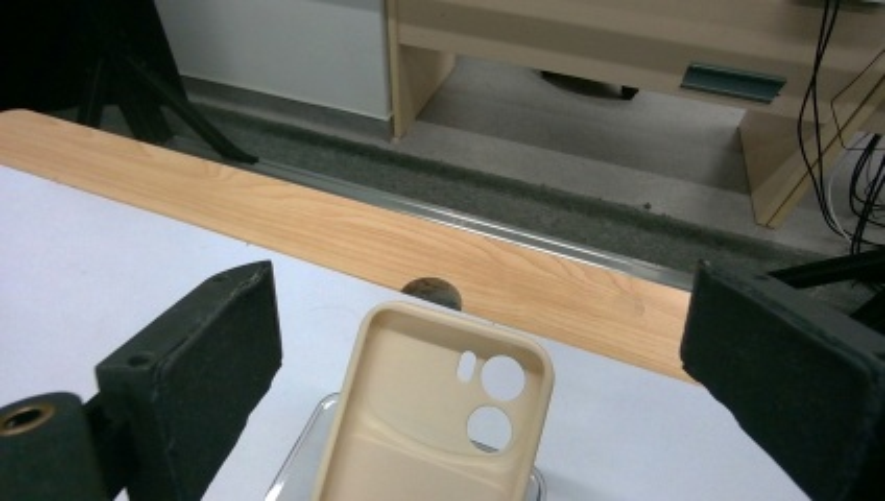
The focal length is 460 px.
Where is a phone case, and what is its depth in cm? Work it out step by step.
Position in the image: (433, 418)
Edge pixels: (341, 395), (537, 445)
Span in pixels = √((537 - 341)² + (445 - 395)²) = 202 px
Physical span ≈ 8.1 cm
Depth = focal length · physical span / span in pixels = 460 · 8.1 / 202 = 18.4 cm
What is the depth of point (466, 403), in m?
0.186
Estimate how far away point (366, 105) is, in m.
1.497
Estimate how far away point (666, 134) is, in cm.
164.7
